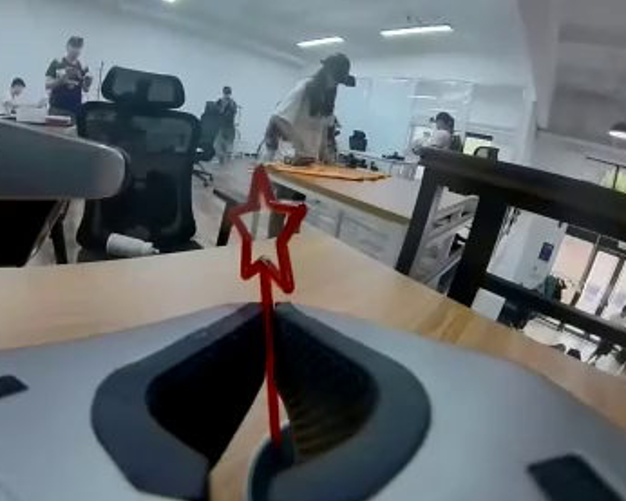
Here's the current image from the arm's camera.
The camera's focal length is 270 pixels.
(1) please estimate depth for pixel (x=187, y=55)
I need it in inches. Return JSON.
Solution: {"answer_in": 181.2}
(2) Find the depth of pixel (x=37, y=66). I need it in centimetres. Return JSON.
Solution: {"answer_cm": 279.9}
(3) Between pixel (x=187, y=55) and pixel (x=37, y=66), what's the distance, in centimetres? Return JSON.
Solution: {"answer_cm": 328.1}
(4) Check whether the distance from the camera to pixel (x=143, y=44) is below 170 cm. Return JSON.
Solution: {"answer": false}
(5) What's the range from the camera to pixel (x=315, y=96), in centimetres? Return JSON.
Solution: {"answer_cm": 165.2}
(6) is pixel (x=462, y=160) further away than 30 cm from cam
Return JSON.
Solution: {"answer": true}
